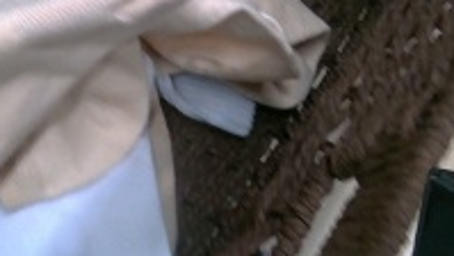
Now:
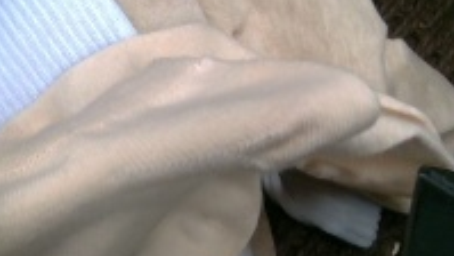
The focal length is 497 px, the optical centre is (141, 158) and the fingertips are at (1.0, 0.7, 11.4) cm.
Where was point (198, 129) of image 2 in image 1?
out of view
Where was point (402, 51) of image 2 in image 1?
out of view
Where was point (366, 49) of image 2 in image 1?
out of view
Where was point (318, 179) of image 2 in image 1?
[197, 76]
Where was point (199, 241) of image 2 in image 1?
[102, 125]
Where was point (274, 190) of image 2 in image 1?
[167, 92]
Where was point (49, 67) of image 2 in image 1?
out of view
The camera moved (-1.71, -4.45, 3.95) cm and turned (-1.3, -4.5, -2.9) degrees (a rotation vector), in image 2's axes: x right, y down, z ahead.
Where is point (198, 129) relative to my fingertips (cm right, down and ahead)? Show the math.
Same point in image 1: out of view, so can't triangulate
Depth by eye ≈ 11.0 cm
Right of the camera = (x − centre x) × depth ÷ focal length = (198 − 141) × 11.0 ÷ 497 = 1.3 cm
Down from the camera = (y − centre y) × depth ÷ focal length = (129 − 158) × 11.0 ÷ 497 = -0.6 cm
From the fingertips = (right, down, depth) − fingertips = (1.3, -0.6, 11.0) − (1.0, 0.7, 11.4) = (0.3, -1.3, -0.4) cm
Would the fingertips close on that exact spot? maybe
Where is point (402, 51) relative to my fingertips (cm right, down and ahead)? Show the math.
Same point in image 1: out of view, so can't triangulate
Depth by eye ≈ 17.8 cm
Right of the camera = (x − centre x) × depth ÷ focal length = (402 − 141) × 17.8 ÷ 497 = 9.3 cm
Down from the camera = (y − centre y) × depth ÷ focal length = (51 − 158) × 17.8 ÷ 497 = -3.8 cm
From the fingertips = (right, down, depth) − fingertips = (9.3, -3.8, 17.8) − (1.0, 0.7, 11.4) = (8.3, -4.5, 6.4) cm
Would the fingertips close on that exact spot? no
